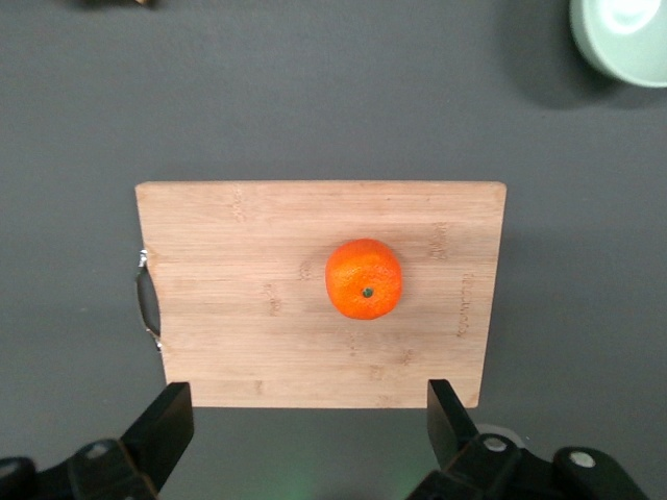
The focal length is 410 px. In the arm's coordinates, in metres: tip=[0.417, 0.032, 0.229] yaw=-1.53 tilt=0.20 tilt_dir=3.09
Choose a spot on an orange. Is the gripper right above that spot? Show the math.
Orange: at (362, 273)
Spot straight below the gripper: (328, 265)
Error right in the picture: about 0.028 m
Error up in the picture: about 0.000 m
Picture right, in the arm's axes = (cos(yaw), sin(yaw)) = (cos(-1.53), sin(-1.53)) = (0.041, -0.999)
Picture up, in the arm's axes = (-sin(yaw), cos(yaw)) = (0.999, 0.041)
Move = error right * picture right + error up * picture up = 0.028 * (0.041, -0.999) + 0.000 * (0.999, 0.041) = (0.001, -0.028) m
Goal = tip + move = (0.417, 0.032) + (0.001, -0.028) = (0.418, 0.004) m
Length of the move = sqrt(0.001^2 + (-0.028)^2) = 0.028 m
Lined up (within 0.02 m)? 0.028 >= 0.02, so no
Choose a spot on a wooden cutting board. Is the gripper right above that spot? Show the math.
Wooden cutting board: at (255, 333)
Spot straight below the gripper: (328, 265)
Error right in the picture: about -0.075 m
Error up in the picture: about -0.084 m
Picture right, in the arm's axes = (cos(yaw), sin(yaw)) = (cos(-1.53), sin(-1.53)) = (0.041, -0.999)
Picture up, in the arm's axes = (-sin(yaw), cos(yaw)) = (0.999, 0.041)
Move = error right * picture right + error up * picture up = -0.075 * (0.041, -0.999) + (-0.084) * (0.999, 0.041) = (-0.087, 0.071) m
Goal = tip + move = (0.417, 0.032) + (-0.087, 0.071) = (0.330, 0.103) m
Length of the move = sqrt((-0.087)^2 + 0.071^2) = 0.112 m
Lined up (within 0.02 m)? 0.112 >= 0.02, so no
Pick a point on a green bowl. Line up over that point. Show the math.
Green bowl: at (619, 33)
Spot straight below the gripper: (328, 265)
Error right in the picture: about 0.236 m
Error up in the picture: about 0.180 m
Picture right, in the arm's axes = (cos(yaw), sin(yaw)) = (cos(-1.53), sin(-1.53)) = (0.041, -0.999)
Picture up, in the arm's axes = (-sin(yaw), cos(yaw)) = (0.999, 0.041)
Move = error right * picture right + error up * picture up = 0.236 * (0.041, -0.999) + 0.180 * (0.999, 0.041) = (0.189, -0.228) m
Goal = tip + move = (0.417, 0.032) + (0.189, -0.228) = (0.606, -0.196) m
Length of the move = sqrt(0.189^2 + (-0.228)^2) = 0.296 m
Lined up before the move (within 0.02 m)? 0.296 >= 0.02, so no
